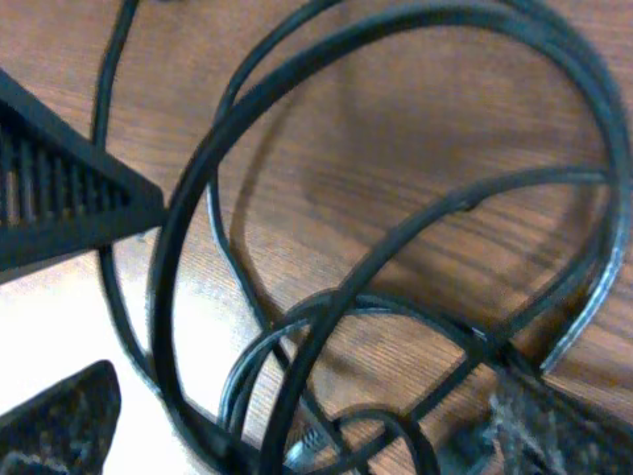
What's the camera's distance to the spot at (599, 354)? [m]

approx. 0.137 m

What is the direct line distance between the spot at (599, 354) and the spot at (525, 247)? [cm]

approx. 4.0 cm

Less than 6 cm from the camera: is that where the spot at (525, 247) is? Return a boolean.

false

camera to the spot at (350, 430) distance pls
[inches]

approx. 6.5 in

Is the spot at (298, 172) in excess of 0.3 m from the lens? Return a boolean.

false

